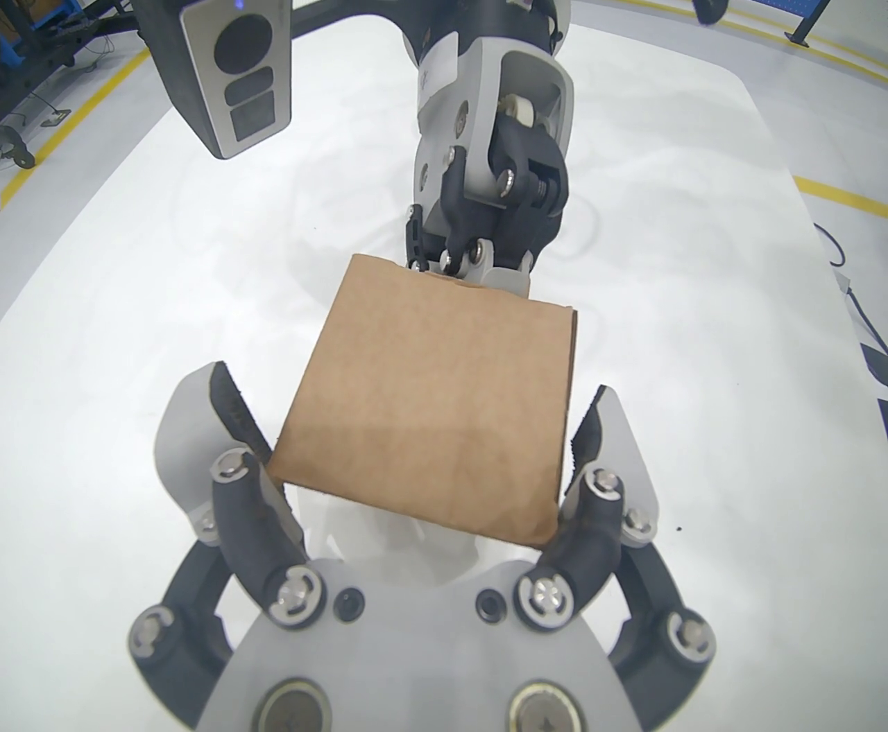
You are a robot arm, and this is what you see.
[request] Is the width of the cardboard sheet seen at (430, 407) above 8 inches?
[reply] No
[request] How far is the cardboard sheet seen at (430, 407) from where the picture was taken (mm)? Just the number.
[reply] 97
